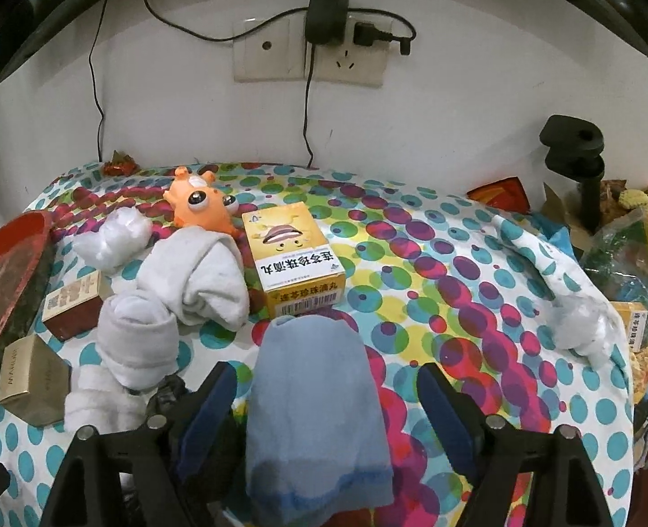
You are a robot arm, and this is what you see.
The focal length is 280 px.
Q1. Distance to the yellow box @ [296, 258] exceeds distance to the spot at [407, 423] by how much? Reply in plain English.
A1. Around 4.5 cm, I think.

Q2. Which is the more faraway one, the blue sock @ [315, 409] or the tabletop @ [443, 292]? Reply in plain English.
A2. The tabletop is further away.

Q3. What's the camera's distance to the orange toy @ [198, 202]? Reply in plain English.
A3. 19.4 cm or so.

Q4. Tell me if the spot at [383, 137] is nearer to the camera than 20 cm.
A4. no

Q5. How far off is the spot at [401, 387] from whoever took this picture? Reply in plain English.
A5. It's 14.3 cm away.

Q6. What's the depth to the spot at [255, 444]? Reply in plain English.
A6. I'd say 9.4 cm.

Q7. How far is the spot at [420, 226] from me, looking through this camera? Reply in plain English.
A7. The camera is 26.1 cm from the spot at [420, 226].

